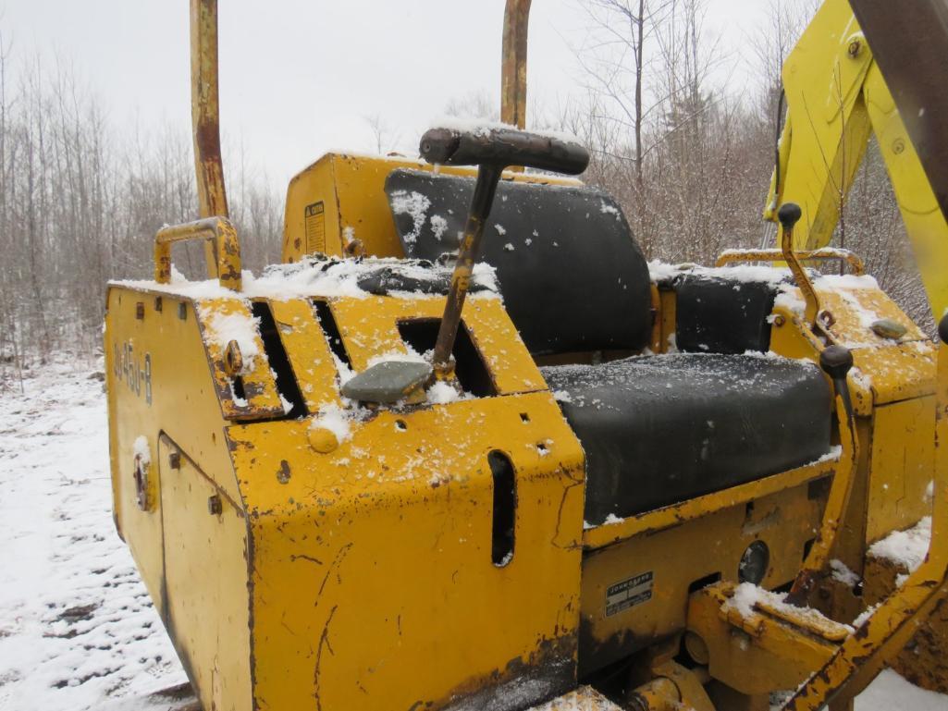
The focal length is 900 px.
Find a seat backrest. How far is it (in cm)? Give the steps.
Location: (538, 257)
Edge pixels: (388, 177), (650, 315)
Apparent size = sqrt((650 - 388)^2 + (315 - 177)^2) = 296 px
Physical size ≈ 66.8 cm
Distance from the camera = focal length * physical size / apparent size = 900 * 66.8 / 296 = 203.1 cm
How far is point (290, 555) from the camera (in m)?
1.117
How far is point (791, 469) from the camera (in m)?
1.658
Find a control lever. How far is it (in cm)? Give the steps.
Location: (486, 188)
Edge pixels: (434, 372), (512, 128)
Apparent size = sqrt((512 - 434)^2 + (372 - 128)^2) = 256 px
Physical size ≈ 34.0 cm
Distance from the camera = focal length * physical size / apparent size = 900 * 34.0 / 256 = 119.5 cm
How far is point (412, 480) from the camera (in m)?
1.194
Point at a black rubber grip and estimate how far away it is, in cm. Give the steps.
Location: (503, 149)
Edge pixels: (422, 143), (589, 156)
Apparent size = sqrt((589 - 422)^2 + (156 - 143)^2) = 168 px
Physical size ≈ 21.7 cm
Distance from the camera = focal length * physical size / apparent size = 900 * 21.7 / 168 = 116.2 cm
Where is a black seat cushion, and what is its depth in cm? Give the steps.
Location: (690, 424)
Edge pixels: (579, 436), (830, 410)
Apparent size = sqrt((830 - 579)^2 + (436 - 410)^2) = 252 px
Physical size ≈ 42.6 cm
Distance from the camera = focal length * physical size / apparent size = 900 * 42.6 / 252 = 152.1 cm
